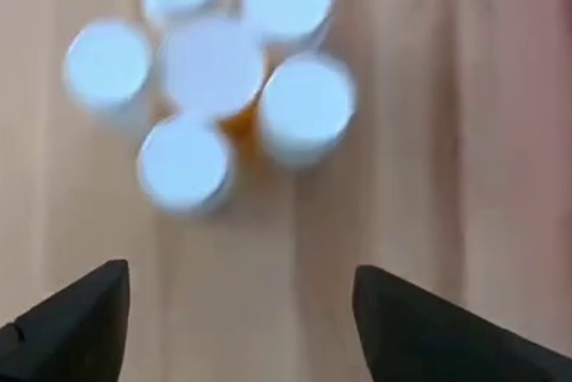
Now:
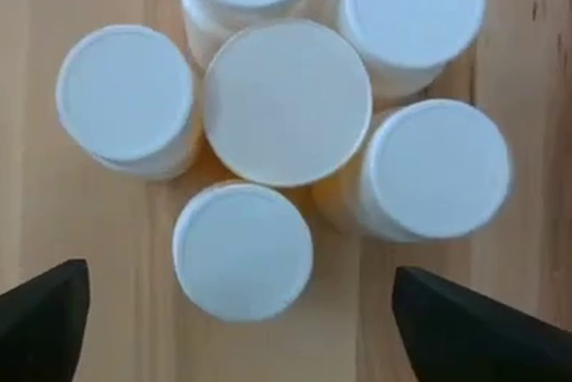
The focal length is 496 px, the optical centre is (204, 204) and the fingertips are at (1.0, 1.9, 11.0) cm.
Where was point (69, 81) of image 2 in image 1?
[75, 55]
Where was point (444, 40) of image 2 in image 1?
[307, 19]
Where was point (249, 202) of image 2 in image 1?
[188, 125]
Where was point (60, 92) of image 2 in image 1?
[69, 62]
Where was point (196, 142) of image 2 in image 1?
[160, 97]
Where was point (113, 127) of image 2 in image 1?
[102, 82]
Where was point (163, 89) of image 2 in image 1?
[132, 57]
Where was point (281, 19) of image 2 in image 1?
[205, 14]
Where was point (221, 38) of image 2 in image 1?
[167, 28]
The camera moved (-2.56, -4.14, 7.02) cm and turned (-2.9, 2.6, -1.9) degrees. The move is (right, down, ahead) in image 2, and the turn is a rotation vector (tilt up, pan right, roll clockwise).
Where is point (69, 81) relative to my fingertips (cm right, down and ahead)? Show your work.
In image 1: (75, 55)
Lens distortion: small
Without the rotation = (75, 55) rotated by (2.9, -2.6, 1.9) degrees = (54, 20)
Shift in y = 20 − 81 = -61 px
Pixels from centre = 20 − 204 = -184 px
Depth = (focal length × move down − pixels from centre × move ahead) ÷ shift = (496 × (-4.14) − (-184) × 7.02) ÷ (-61) = (-2053.44 − (-1291.68)) ÷ (-61) = -761.76 ÷ (-61) = 12.5 cm
Right of the camera = (x − centre x) × depth ÷ focal length = (69 − 204) × 12.5 ÷ 496 = -3.4 cm
Down from the camera = (y − centre y) × depth ÷ focal length = (81 − 204) × 12.5 ÷ 496 = -3.1 cm
Offset = (right, down, depth) − fingertips = (-3.4, -3.1, 12.5) − (1.0, 1.9, 11.0) = (-4.4, -5.0, 1.5) cm
Between the fingers? no
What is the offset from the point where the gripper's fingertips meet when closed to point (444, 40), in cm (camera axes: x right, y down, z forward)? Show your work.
In image 1: (307, 19)
Lens distortion: small
Without the rotation = (307, 19) rotated by (2.9, -2.6, 1.9) degrees = (292, -5)
Shift in x = 292 − 444 = -152 px
Pixels from centre = 292 − 204 = 88 px
Depth = (focal length × move right − pixels from centre × move ahead) ÷ shift = (496 × (-2.56) − 88 × 7.02) ÷ (-152) = (-1269.76 − 617.76) ÷ (-152) = -1887.52 ÷ (-152) = 12.4 cm
Right of the camera = (x − centre x) × depth ÷ focal length = (444 − 204) × 12.4 ÷ 496 = 6.0 cm
Down from the camera = (y − centre y) × depth ÷ focal length = (40 − 204) × 12.4 ÷ 496 = -4.1 cm
Offset = (right, down, depth) − fingertips = (6.0, -4.1, 12.4) − (1.0, 1.9, 11.0) = (5.0, -6.0, 1.4) cm
Between the fingers? no
